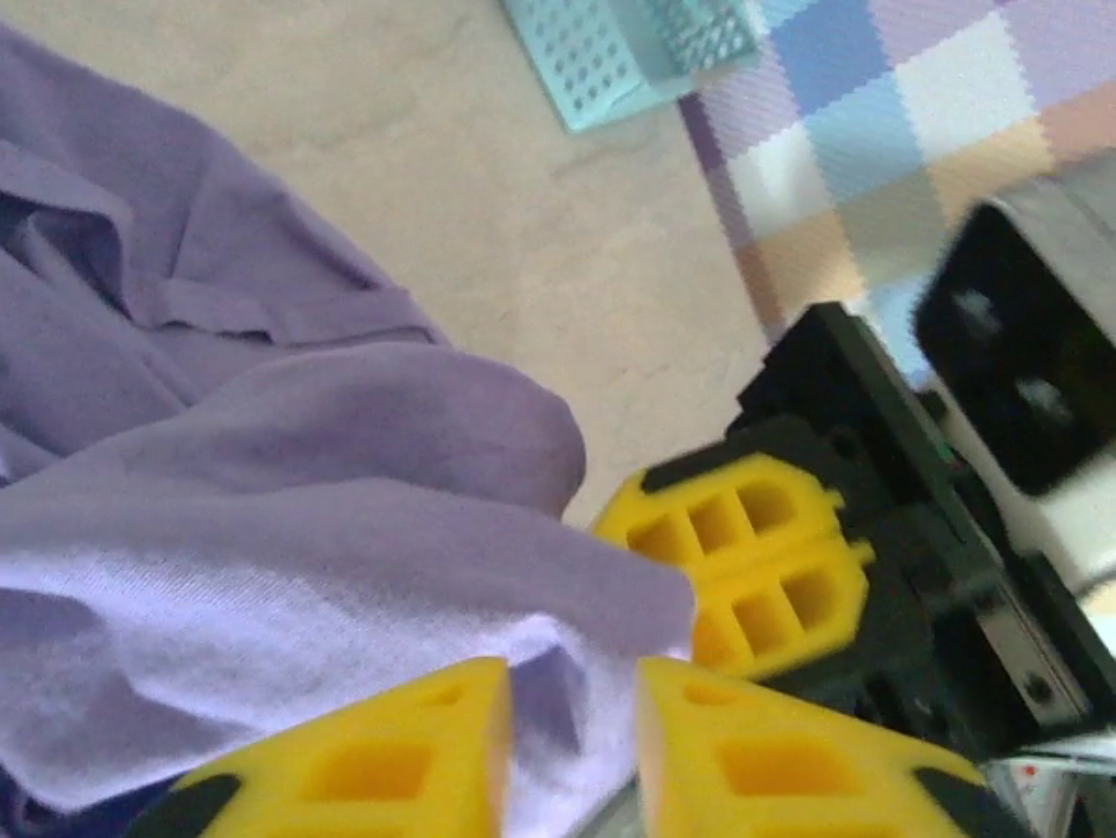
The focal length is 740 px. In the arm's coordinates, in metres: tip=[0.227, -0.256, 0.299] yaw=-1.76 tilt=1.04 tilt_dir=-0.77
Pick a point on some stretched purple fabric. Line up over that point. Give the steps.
Stretched purple fabric: pixel (159, 560)
Going straight down, the gripper lands at: (81, 687)
Gap right in the image ≈ -0.036 m (measured parallel to the ground, though from here the point appears right of the landing spot)
Gap up in the image ≈ 0.020 m
Image right, in the arm's axes = (cos(yaw), sin(yaw)) = (cos(-1.76), sin(-1.76)) = (-0.188, -0.982)
Image up, in the arm's axes = (-sin(yaw), cos(yaw)) = (0.982, -0.188)
Move = gap right × image right + gap up × image up = -0.036 × (-0.188, -0.982) + 0.020 × (0.982, -0.188) = (0.026, 0.032) m
Goal = tip + move = (0.227, -0.256) + (0.026, 0.032) = (0.253, -0.224) m
Distance to move = √(0.026² + 0.032²) = 0.041 m
Already lined up (within 0.02 m)? 0.041 ≥ 0.02, so no
